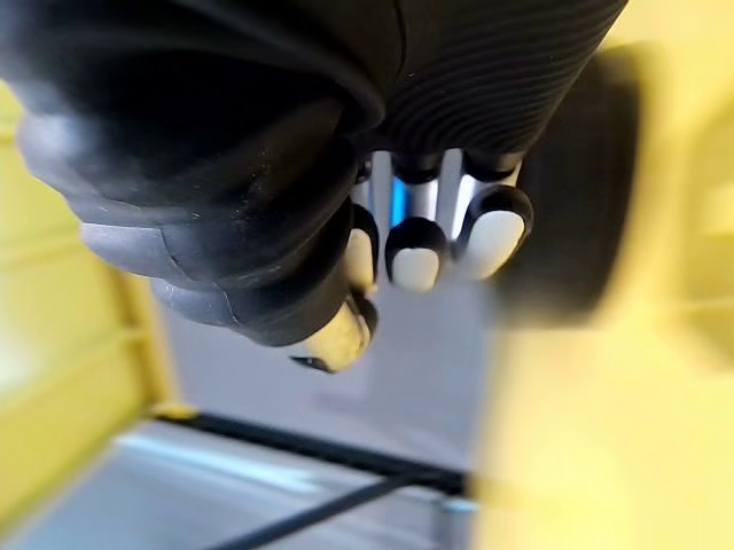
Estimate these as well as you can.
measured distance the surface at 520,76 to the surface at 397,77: 24 millimeters
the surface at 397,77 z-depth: 63 millimeters
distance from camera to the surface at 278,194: 60 millimeters
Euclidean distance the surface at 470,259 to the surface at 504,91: 65 millimeters
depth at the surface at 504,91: 69 millimeters
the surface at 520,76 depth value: 66 millimeters
